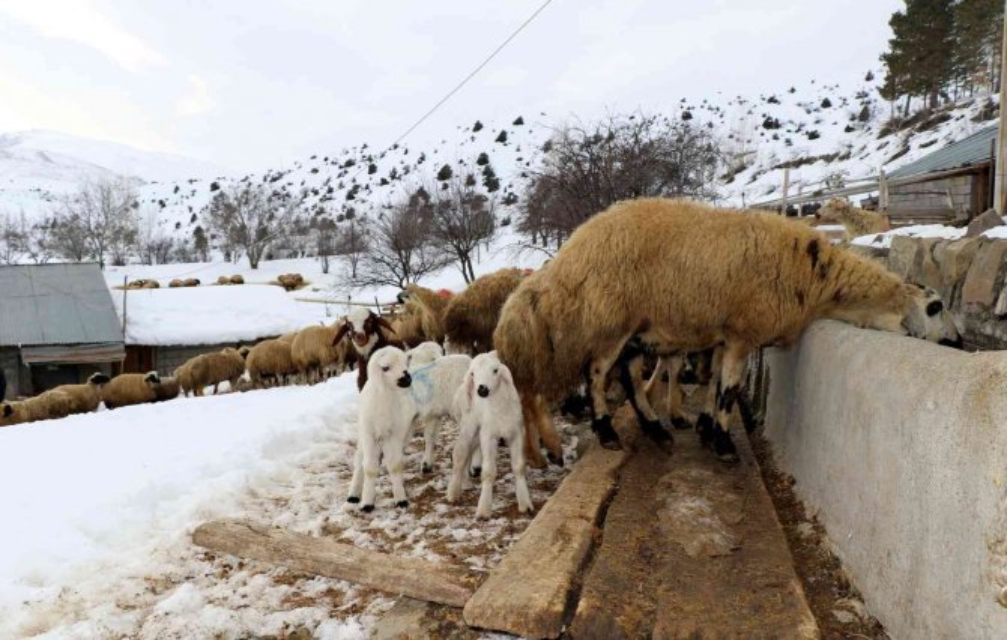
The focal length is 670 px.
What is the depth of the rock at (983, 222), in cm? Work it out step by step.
Opposite edges: (965, 236), (1006, 221)
Actual span ≈ 43.9 cm
Span in the image = √((1006 − 965)² + (236 − 221)²) = 44 px
Depth = focal length × actual span / span in the image = 670 × 43.9 / 44 = 668.5 cm
